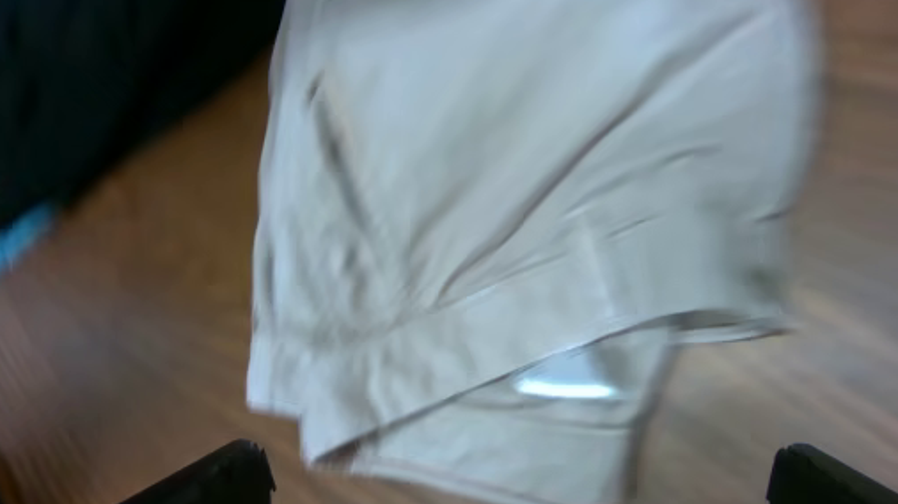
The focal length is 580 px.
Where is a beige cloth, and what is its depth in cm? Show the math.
Location: (536, 148)
Edge pixels: (262, 203), (782, 242)
Size in the image = sqrt((782 - 262)^2 + (242 - 203)^2) = 521 px
Physical size: about 25.0 cm
Depth = focal length * physical size / size in the image = 580 * 25.0 / 521 = 27.8 cm
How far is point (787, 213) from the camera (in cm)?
25.3
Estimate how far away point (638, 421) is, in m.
0.253
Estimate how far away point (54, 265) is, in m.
0.413
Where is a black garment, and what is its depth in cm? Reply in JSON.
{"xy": [110, 32], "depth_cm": 40.6}
